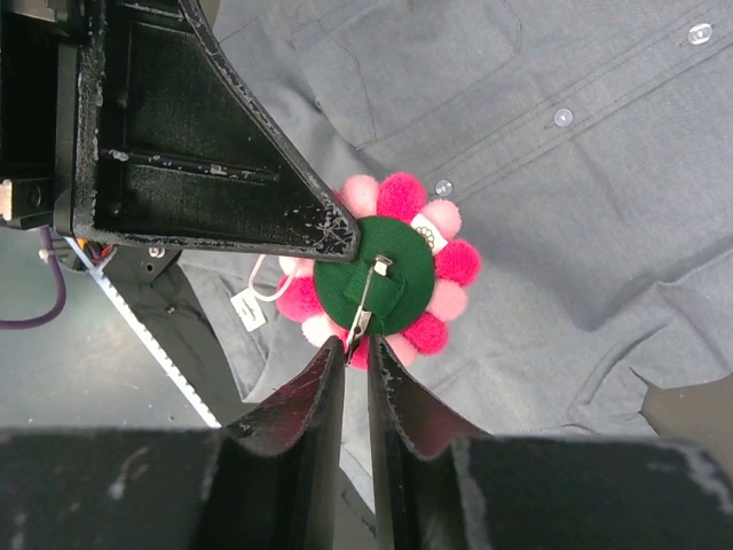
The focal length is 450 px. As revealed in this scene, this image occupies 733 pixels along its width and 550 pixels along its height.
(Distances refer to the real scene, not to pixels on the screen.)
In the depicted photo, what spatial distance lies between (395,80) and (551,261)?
0.543 ft

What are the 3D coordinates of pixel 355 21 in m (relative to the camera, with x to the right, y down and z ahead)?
(-0.007, -0.176, 0.304)

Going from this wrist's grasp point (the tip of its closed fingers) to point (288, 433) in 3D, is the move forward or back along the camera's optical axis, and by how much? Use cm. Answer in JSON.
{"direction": "back", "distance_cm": 7.8}

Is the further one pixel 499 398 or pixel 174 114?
pixel 499 398

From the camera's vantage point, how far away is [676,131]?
0.278 meters

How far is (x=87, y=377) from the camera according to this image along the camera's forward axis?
445 millimetres

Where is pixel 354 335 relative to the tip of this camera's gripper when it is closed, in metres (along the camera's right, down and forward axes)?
(0.000, -0.001, 0.003)

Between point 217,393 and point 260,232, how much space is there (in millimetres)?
305

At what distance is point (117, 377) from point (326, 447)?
429 millimetres

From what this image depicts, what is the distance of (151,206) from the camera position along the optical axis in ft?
0.433

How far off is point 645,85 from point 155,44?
28.6 centimetres

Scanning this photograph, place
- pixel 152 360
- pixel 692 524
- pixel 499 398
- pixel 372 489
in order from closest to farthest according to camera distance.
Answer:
pixel 692 524 → pixel 499 398 → pixel 372 489 → pixel 152 360

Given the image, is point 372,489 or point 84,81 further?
point 372,489

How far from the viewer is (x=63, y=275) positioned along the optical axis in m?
0.436

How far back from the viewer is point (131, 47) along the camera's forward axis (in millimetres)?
119

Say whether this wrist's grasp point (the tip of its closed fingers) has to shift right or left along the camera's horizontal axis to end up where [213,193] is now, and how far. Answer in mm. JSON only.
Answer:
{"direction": "left", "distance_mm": 42}

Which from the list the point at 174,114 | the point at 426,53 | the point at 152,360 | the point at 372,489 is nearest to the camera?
the point at 174,114

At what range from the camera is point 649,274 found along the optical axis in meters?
0.291

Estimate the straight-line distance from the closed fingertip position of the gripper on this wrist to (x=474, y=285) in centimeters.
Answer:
18.1

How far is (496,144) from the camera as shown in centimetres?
30.6

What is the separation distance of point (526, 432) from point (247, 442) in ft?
1.016

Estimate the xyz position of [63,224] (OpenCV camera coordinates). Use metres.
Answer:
(-0.079, -0.014, 0.116)

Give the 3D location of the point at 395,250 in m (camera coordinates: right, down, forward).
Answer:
(0.010, -0.010, 0.151)

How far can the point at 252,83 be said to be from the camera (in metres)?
0.336

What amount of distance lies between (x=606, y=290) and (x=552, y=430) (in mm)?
108

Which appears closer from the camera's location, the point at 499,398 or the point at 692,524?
the point at 692,524

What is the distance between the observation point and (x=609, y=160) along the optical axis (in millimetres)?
290
